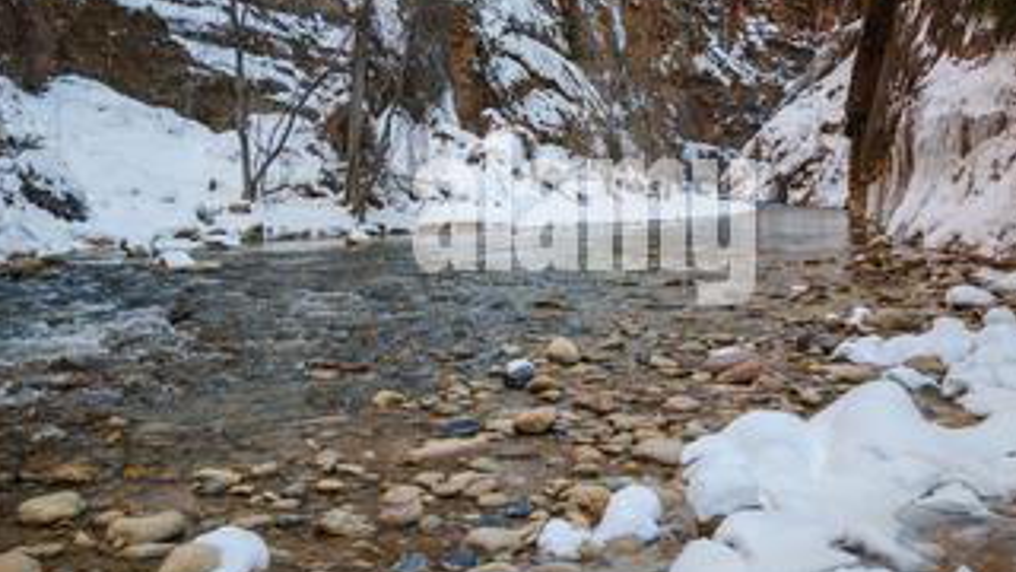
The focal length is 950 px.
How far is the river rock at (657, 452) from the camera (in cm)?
356.2
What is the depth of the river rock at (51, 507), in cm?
303.4
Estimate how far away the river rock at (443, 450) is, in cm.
371.7
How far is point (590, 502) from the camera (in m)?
3.11
